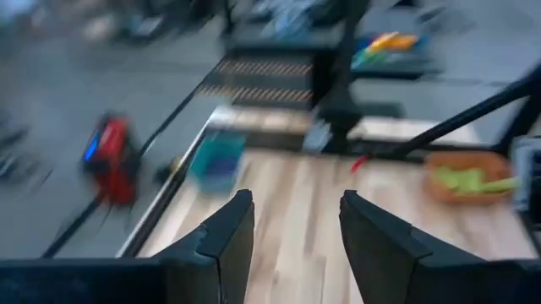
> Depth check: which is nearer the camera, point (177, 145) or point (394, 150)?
point (394, 150)
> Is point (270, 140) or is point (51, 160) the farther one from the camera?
point (51, 160)
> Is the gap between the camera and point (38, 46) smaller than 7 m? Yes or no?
yes
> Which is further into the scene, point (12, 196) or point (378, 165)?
point (12, 196)
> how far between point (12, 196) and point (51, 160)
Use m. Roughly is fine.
0.4 m
